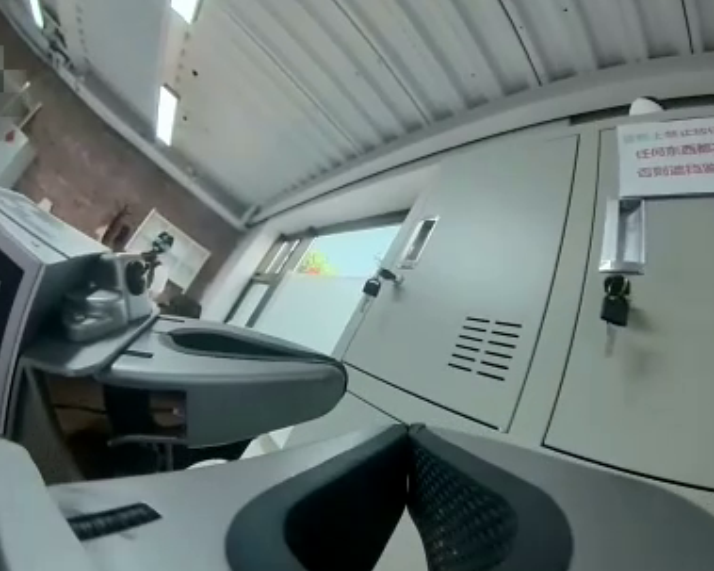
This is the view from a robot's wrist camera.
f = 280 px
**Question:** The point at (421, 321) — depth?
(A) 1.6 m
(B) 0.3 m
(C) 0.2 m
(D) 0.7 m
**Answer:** B

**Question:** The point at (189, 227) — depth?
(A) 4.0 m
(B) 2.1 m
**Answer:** A

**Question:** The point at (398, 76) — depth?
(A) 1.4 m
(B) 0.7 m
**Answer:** A

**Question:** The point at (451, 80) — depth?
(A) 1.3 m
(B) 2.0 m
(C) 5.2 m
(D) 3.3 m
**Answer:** A

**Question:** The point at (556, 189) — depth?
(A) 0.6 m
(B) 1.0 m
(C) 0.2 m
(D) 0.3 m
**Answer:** D

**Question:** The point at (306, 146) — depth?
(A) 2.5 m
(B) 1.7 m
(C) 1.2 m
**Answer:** A

